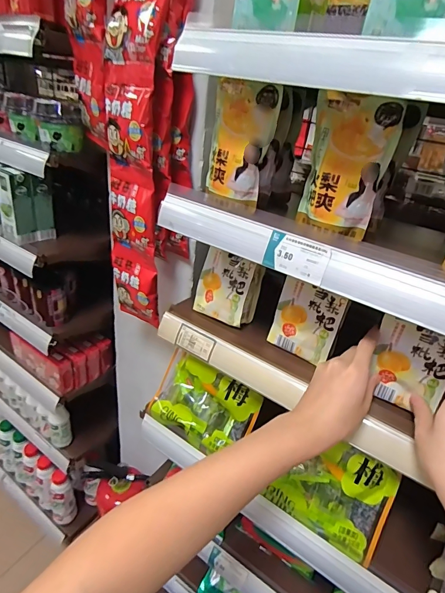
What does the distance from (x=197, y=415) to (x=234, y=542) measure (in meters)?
0.262

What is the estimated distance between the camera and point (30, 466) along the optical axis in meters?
1.042

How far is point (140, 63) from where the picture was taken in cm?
45.7

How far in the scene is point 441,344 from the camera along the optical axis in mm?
389

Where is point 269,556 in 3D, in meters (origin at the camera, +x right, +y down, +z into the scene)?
(0.079, 0.437, 0.611)

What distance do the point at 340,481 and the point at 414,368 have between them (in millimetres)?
167

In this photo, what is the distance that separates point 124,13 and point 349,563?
2.429 feet

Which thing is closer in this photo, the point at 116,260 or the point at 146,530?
the point at 146,530

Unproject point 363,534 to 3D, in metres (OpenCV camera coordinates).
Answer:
(0.174, 0.293, 0.447)

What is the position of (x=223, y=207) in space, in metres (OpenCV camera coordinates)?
(0.001, -0.109, 0.451)

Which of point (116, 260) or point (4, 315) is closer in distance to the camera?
point (116, 260)

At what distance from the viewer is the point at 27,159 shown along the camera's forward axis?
0.630 metres

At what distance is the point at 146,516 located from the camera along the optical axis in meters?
0.305

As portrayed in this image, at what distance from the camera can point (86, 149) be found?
643 mm

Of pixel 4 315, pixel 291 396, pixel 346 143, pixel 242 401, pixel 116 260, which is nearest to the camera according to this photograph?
pixel 346 143

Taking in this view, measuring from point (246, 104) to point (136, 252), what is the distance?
286 mm

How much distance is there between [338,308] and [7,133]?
2.196 feet

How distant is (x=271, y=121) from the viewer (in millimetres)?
402

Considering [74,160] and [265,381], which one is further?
[74,160]

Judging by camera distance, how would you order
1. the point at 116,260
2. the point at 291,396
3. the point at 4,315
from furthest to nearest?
the point at 4,315, the point at 116,260, the point at 291,396

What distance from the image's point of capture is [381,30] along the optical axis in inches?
12.15

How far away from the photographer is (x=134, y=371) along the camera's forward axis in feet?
2.927

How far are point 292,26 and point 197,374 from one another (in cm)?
44.1
